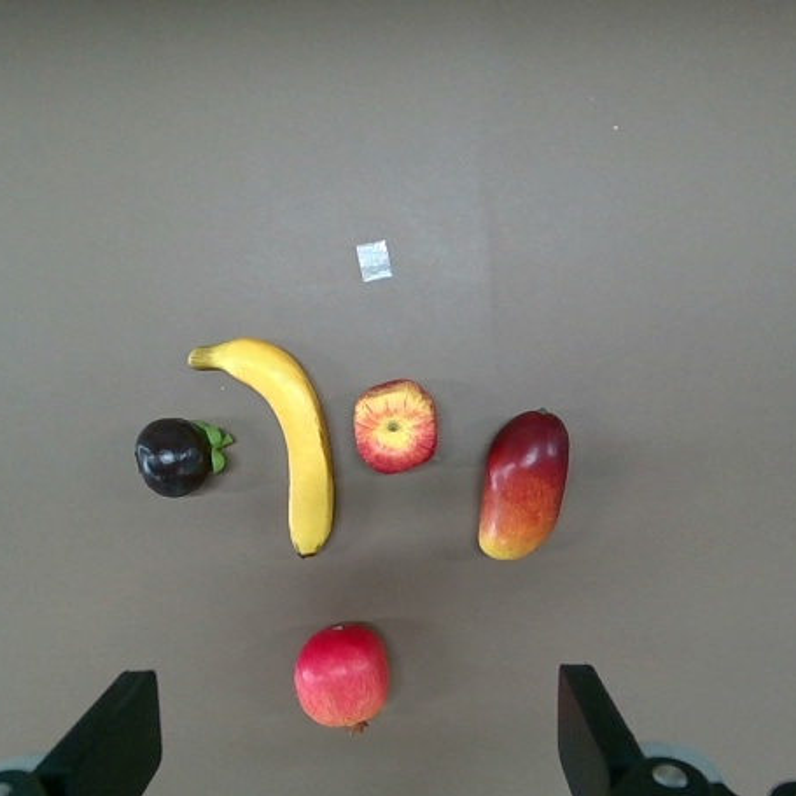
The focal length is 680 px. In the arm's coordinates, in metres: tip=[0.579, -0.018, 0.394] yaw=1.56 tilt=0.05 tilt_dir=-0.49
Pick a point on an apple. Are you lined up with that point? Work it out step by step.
Apple: at (394, 411)
Spot straight below the gripper: (404, 448)
Gap right in the image ≈ -0.006 m
Gap up in the image ≈ 0.027 m
Image right, in the arm's axes = (cos(yaw), sin(yaw)) = (cos(1.56), sin(1.56)) = (0.011, 1.000)
Image up, in the arm's axes = (-sin(yaw), cos(yaw)) = (-1.000, 0.011)
Move = gap right × image right + gap up × image up = -0.006 × (0.011, 1.000) + 0.027 × (-1.000, 0.011) = (-0.027, -0.006) m
Target = tip + move = (0.579, -0.018) + (-0.027, -0.006) = (0.552, -0.024) m
Distance to move = √((-0.027)² + (-0.006)²) = 0.028 m
Lined up (within 0.02 m)? 0.028 ≥ 0.02, so no
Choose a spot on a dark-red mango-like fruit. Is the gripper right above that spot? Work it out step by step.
Dark-red mango-like fruit: at (527, 459)
Spot straight below the gripper: (404, 448)
Gap right in the image ≈ 0.092 m
Gap up in the image ≈ -0.011 m
Image right, in the arm's axes = (cos(yaw), sin(yaw)) = (cos(1.56), sin(1.56)) = (0.011, 1.000)
Image up, in the arm's axes = (-sin(yaw), cos(yaw)) = (-1.000, 0.011)
Move = gap right × image right + gap up × image up = 0.092 × (0.011, 1.000) + (-0.011) × (-1.000, 0.011) = (0.012, 0.092) m
Target = tip + move = (0.579, -0.018) + (0.012, 0.092) = (0.591, 0.074) m
Distance to move = √(0.012² + 0.092²) = 0.093 m
Lined up (within 0.02 m)? 0.093 ≥ 0.02, so no
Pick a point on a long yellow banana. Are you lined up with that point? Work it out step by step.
Long yellow banana: at (254, 363)
Spot straight below the gripper: (404, 448)
Gap right in the image ≈ -0.116 m
Gap up in the image ≈ 0.064 m
Image right, in the arm's axes = (cos(yaw), sin(yaw)) = (cos(1.56), sin(1.56)) = (0.011, 1.000)
Image up, in the arm's axes = (-sin(yaw), cos(yaw)) = (-1.000, 0.011)
Move = gap right × image right + gap up × image up = -0.116 × (0.011, 1.000) + 0.064 × (-1.000, 0.011) = (-0.065, -0.115) m
Target = tip + move = (0.579, -0.018) + (-0.065, -0.115) = (0.514, -0.133) m
Distance to move = √((-0.065)² + (-0.115)²) = 0.132 m
Lined up (within 0.02 m)? 0.132 ≥ 0.02, so no
